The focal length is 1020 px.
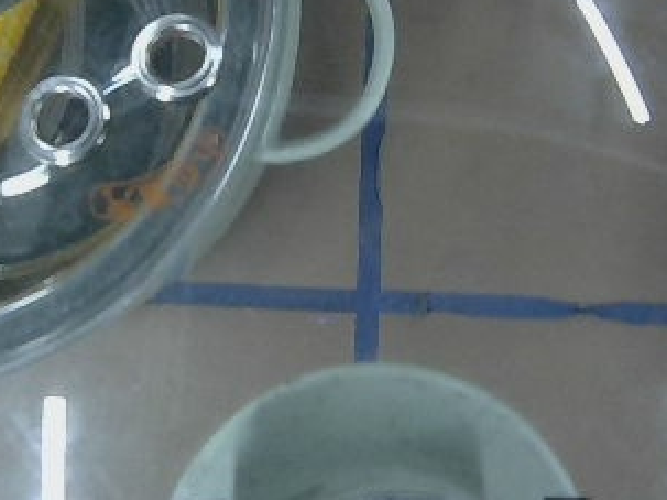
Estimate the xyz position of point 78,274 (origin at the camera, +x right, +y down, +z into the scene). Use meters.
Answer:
(-0.076, 0.007, 0.302)

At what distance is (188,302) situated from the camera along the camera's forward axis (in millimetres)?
432

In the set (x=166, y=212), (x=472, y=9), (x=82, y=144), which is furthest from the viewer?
(x=472, y=9)

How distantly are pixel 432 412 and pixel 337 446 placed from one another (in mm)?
16

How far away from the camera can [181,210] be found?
29.7 cm

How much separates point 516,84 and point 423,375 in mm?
278

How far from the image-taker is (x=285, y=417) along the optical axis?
6.59 inches

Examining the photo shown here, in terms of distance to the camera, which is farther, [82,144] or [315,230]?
[315,230]

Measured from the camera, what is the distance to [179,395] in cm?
43.7

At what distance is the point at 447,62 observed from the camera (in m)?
0.424

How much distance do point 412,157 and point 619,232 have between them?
93 millimetres

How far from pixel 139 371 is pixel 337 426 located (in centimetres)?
28.3

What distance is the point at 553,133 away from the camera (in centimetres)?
42.8

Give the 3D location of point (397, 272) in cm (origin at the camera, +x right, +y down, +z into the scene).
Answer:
(2.7, 0.9, 43.3)

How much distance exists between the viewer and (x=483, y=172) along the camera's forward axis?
429mm

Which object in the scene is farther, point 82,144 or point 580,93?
point 580,93

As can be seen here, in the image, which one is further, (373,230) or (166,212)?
(373,230)

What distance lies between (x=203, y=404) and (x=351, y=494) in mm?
295

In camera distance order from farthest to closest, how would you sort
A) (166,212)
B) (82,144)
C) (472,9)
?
(472,9) → (82,144) → (166,212)

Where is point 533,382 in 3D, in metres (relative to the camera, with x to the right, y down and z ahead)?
(0.085, 0.056, 0.439)

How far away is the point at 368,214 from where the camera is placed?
0.430m

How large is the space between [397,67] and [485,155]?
0.172 feet

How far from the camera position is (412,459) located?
16.1cm
